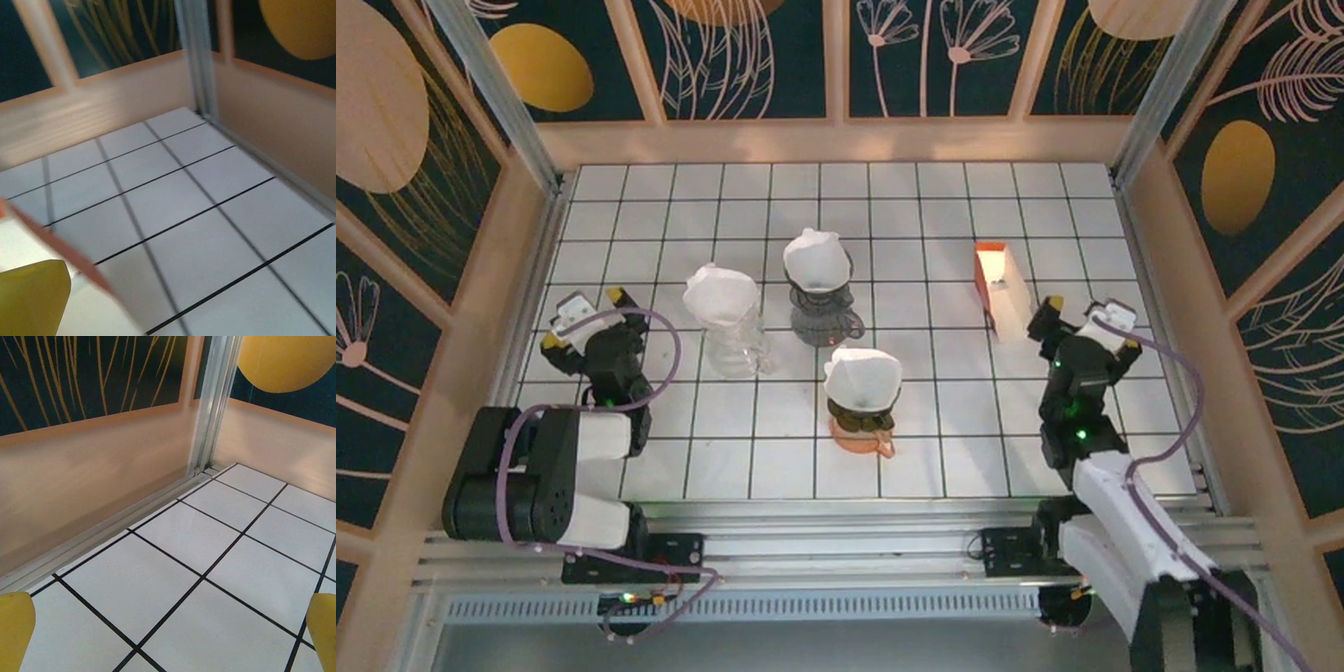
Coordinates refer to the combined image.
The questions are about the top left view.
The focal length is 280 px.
[INFO] gap fingertips the orange-and-white box @ (14, 241) (centimetres): 18.9
